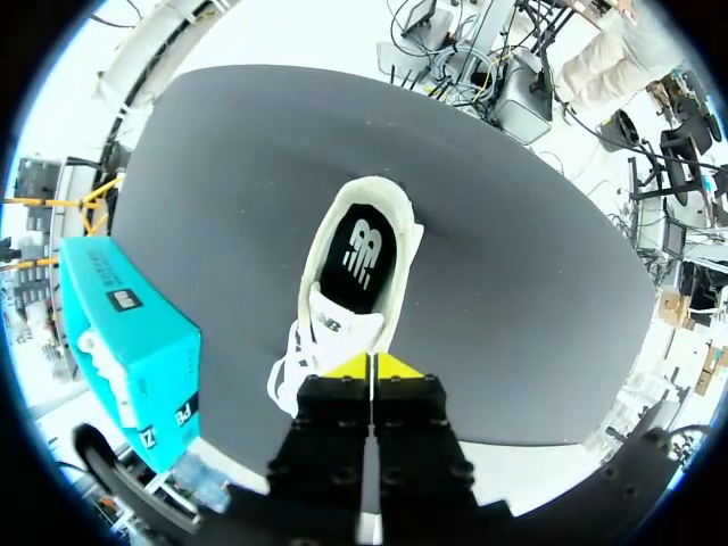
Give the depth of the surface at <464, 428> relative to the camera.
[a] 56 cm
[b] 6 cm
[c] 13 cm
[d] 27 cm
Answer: d
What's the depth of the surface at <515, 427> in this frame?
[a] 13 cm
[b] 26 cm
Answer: b
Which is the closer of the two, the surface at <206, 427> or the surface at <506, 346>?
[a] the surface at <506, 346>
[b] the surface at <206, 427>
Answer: a
